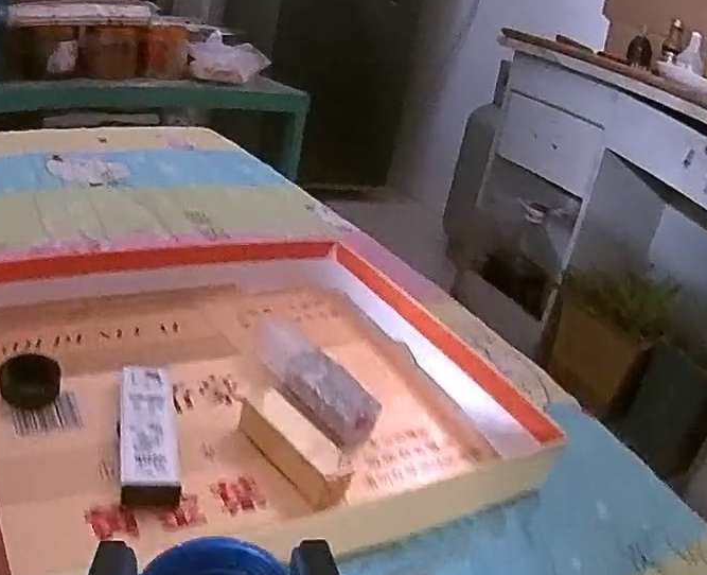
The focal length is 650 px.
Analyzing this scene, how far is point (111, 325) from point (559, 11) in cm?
208.6

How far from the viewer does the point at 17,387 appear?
0.263 meters

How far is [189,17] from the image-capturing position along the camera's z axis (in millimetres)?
2111

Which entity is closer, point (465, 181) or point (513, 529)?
point (513, 529)

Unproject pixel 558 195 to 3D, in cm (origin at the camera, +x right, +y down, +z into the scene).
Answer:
(52.9, -24.3, 160.9)

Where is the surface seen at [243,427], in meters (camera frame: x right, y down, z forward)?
(-0.051, 0.065, 0.297)

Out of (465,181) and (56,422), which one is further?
(465,181)

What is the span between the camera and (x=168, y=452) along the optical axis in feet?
0.839

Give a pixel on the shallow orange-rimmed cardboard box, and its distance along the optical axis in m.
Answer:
[225, 261], 0.422 m

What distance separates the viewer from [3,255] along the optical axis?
40.9 centimetres

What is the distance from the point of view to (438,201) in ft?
8.327

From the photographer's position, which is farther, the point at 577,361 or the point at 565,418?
the point at 577,361

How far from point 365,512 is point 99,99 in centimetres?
96.2

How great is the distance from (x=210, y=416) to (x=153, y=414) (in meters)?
0.034

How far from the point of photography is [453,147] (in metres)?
2.455

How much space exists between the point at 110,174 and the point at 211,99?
554mm

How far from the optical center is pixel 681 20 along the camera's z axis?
1.607 metres

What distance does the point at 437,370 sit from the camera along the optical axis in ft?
1.267
